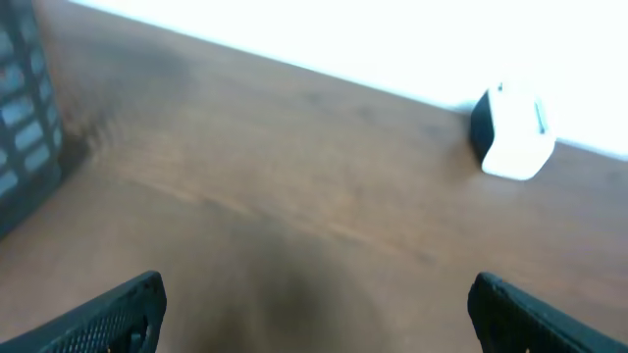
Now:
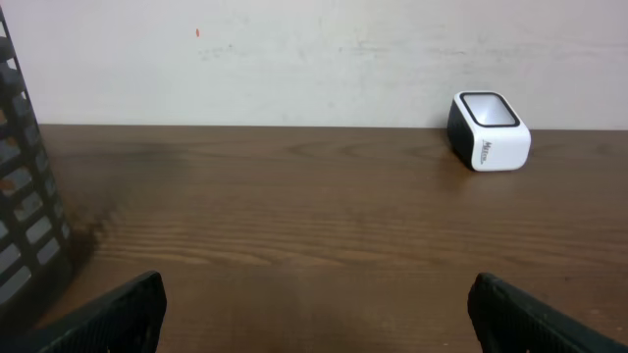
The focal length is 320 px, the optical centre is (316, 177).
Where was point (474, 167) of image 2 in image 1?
[483, 168]
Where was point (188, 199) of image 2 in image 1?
[190, 126]
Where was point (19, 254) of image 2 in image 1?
[4, 158]
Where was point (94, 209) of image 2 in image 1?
[89, 113]
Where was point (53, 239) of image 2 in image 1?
[43, 146]
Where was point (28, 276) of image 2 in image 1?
[14, 180]
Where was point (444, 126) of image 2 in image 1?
[469, 113]
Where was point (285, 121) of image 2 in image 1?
[306, 61]
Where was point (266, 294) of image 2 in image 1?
[251, 249]
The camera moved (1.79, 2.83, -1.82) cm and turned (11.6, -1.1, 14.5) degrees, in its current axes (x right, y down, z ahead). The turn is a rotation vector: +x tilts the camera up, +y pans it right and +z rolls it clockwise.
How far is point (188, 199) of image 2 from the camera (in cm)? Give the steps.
Match in image 1: (190, 126)
Lens distortion: small
Corrected for the turn = (190, 126) rotated by (-11.6, 1.1, -14.5) degrees = (197, 223)
Disparity in y = 223 - 199 = 24 px
Pixels from centre = 223 - 177 = 46 px
Depth = (focal length * move down - pixels from centre * move ahead) / disparity = (320 * 2.83 - 46 * (-1.82)) / 24 = (905.6 - (-83.72)) / 24 = 989.32 / 24 = 41.2 cm
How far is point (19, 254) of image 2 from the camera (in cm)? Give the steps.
Match in image 1: (4, 158)
Lens distortion: small
Corrected for the turn = (4, 158) rotated by (-11.6, 1.1, -14.5) degrees = (19, 302)
Disparity in y = 302 - 254 = 48 px
Pixels from centre = 302 - 177 = 125 px
Depth = (focal length * move down - pixels from centre * move ahead) / disparity = (320 * 2.83 - 125 * (-1.82)) / 48 = (905.6 - (-227.5)) / 48 = 1133.1 / 48 = 23.6 cm
